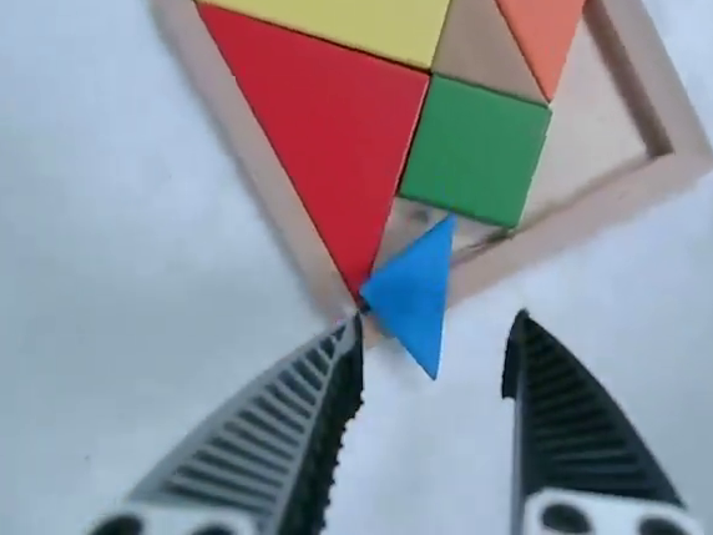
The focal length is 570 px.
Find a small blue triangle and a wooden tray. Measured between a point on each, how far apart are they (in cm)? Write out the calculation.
Small blue triangle: pixel (414, 292), depth ~ 15.3 cm
Wooden tray: pixel (622, 59), depth ~ 15.5 cm
Difference in the image plane ~ 8.5 cm
Depth difference = 15.5 - 15.3 = 0.2 cm
Distance = sqrt(difference in the image plane**2 + depth difference**2) = sqrt(8.5**2 + 0.2**2) = 8.5 cm
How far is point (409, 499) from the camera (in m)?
0.183
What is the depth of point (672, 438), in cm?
17.7
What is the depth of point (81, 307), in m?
0.177
